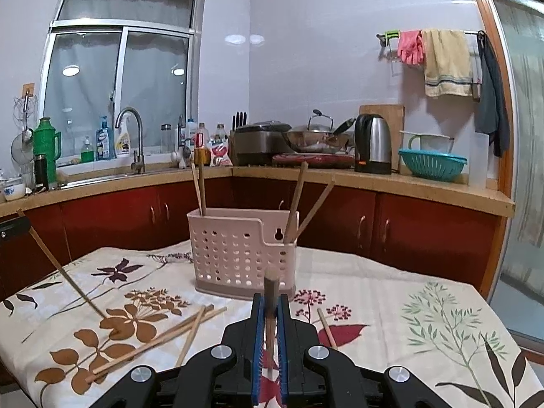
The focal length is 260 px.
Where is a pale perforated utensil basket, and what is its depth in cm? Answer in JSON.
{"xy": [234, 243], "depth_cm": 41.9}
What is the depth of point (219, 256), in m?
0.43
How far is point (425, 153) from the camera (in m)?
0.79
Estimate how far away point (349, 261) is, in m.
0.65
